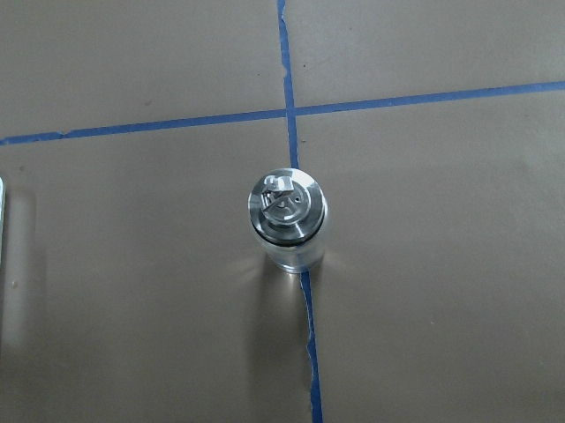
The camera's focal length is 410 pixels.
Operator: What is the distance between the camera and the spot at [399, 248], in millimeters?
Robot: The camera is 428 mm from the spot at [399, 248].
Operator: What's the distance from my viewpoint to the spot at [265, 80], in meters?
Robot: Close to 0.480 m.
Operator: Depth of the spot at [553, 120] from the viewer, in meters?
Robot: The depth is 0.453 m.
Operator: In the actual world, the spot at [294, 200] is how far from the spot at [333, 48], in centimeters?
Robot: I get 29.4 cm.
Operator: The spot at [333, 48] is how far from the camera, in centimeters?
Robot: I'd say 48.6 cm.
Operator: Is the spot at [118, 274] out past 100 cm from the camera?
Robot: no
